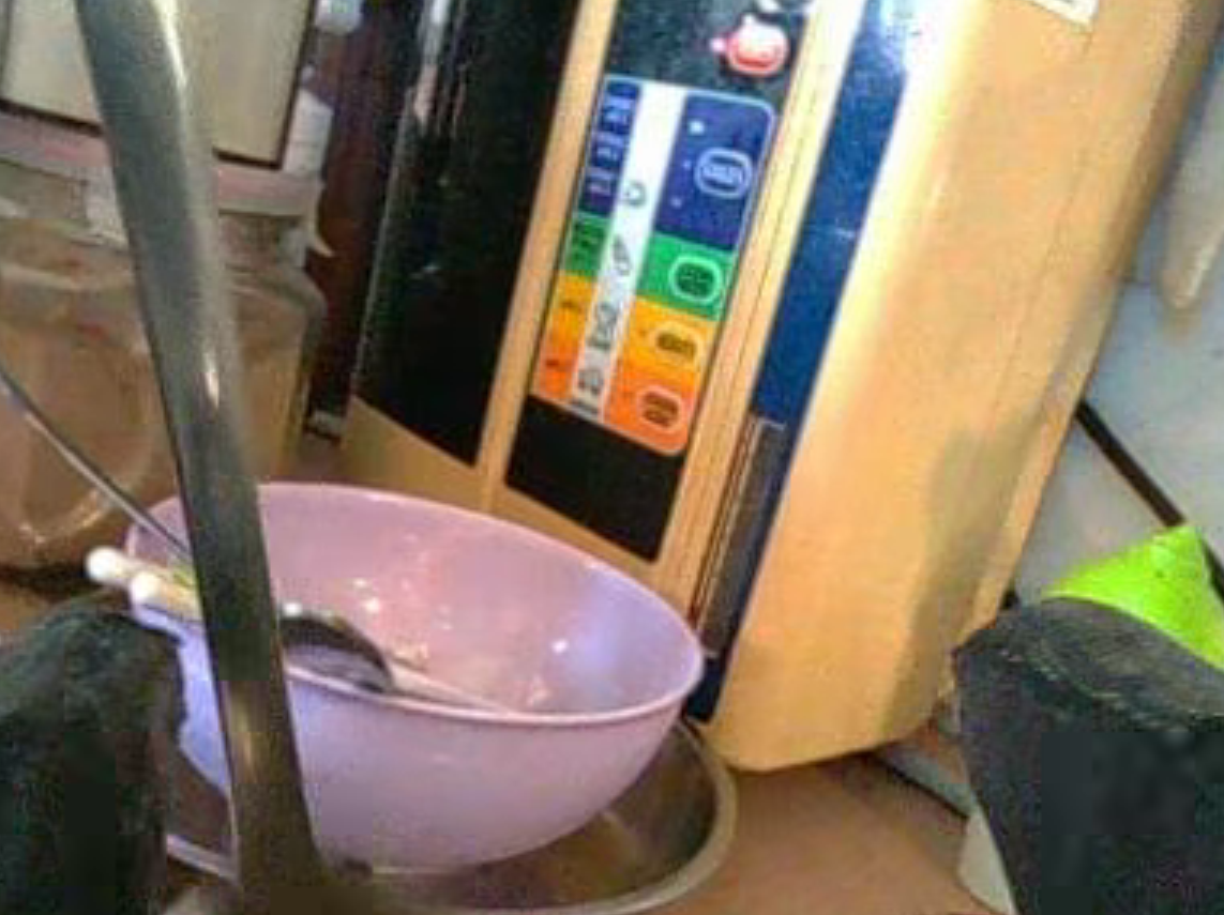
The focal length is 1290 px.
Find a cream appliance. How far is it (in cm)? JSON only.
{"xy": [894, 46], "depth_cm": 30.9}
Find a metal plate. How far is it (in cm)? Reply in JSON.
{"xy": [656, 842], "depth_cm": 31.1}
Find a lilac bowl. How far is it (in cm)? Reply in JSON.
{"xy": [515, 618], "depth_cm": 36.0}
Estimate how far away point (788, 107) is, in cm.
33.2
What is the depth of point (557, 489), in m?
0.398
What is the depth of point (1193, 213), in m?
0.397
